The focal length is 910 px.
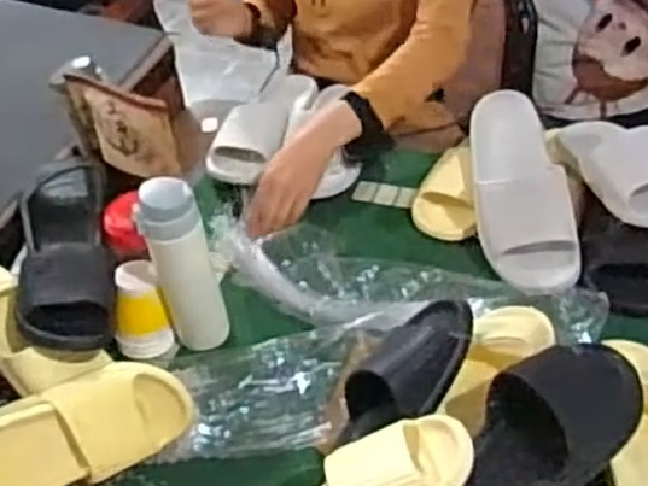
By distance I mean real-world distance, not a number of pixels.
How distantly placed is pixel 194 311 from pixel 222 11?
1.721 ft

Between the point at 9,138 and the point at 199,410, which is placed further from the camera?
the point at 9,138

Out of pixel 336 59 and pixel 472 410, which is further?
pixel 336 59

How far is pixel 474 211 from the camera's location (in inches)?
43.10

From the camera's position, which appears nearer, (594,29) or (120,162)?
(120,162)

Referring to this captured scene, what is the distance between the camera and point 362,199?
119.9 centimetres

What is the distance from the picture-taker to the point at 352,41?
4.460ft

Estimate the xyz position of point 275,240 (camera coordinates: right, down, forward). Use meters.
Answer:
(-0.059, -0.003, 1.117)

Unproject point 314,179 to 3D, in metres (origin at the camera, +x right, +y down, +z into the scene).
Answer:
(-0.012, -0.078, 1.115)

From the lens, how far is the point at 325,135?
3.604ft

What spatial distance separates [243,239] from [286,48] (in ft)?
1.588

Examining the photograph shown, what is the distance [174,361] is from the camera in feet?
3.396

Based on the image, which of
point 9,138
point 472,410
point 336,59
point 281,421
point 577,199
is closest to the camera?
point 472,410

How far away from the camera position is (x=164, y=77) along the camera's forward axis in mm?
1332

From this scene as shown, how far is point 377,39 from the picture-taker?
1.339 meters

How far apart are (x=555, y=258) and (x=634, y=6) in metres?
0.670

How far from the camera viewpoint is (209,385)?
100.6cm

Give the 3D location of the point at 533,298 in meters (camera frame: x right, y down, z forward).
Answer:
(0.235, 0.062, 1.014)

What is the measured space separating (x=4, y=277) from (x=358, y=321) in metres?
0.410

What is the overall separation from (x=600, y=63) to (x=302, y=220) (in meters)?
0.676

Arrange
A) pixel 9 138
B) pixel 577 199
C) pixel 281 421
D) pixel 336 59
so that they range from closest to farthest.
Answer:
pixel 281 421, pixel 577 199, pixel 9 138, pixel 336 59

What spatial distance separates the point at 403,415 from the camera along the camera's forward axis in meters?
0.821

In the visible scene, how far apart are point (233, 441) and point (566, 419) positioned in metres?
0.348
